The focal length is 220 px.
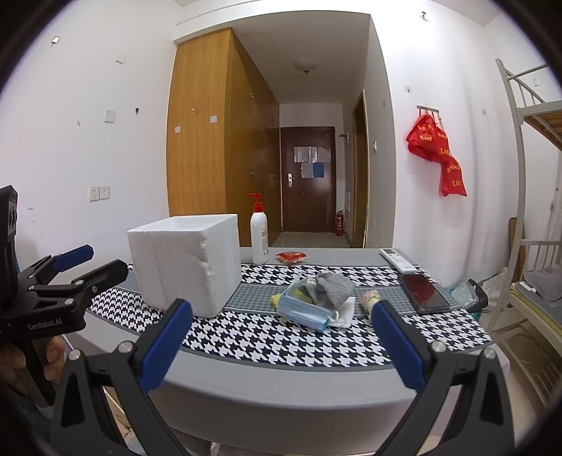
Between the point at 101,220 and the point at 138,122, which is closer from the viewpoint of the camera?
the point at 101,220

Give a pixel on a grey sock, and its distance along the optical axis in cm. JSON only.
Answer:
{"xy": [330, 288], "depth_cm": 33.7}

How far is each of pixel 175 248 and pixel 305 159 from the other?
387.0cm

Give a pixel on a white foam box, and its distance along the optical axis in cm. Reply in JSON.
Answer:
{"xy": [186, 261], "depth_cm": 32.7}

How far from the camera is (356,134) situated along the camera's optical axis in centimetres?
254.7

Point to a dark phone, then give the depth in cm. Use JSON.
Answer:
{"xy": [423, 293], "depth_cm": 36.5}

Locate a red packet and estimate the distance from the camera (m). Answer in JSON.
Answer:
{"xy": [291, 257], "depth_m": 0.598}

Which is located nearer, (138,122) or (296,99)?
(138,122)

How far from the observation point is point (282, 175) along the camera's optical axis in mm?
3979

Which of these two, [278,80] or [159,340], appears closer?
[159,340]

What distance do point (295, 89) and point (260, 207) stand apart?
131.63 inches

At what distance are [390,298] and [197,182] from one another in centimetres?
165.4

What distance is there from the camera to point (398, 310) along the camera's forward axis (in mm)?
347

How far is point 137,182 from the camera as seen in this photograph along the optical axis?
1316 mm

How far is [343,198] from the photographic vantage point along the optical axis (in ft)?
12.82

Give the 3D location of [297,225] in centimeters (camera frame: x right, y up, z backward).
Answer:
(31.6, 25.8, -417.0)

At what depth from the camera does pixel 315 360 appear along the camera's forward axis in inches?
10.03

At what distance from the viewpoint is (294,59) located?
1942 millimetres

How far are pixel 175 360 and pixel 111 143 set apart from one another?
147.5cm

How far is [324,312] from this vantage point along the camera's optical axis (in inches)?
12.45

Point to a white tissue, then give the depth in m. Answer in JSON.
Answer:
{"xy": [344, 314], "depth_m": 0.344}

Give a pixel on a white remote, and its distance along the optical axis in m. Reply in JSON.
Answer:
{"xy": [397, 260], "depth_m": 0.535}

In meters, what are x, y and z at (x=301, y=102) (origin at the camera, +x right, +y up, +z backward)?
(0.392, 2.603, -3.511)
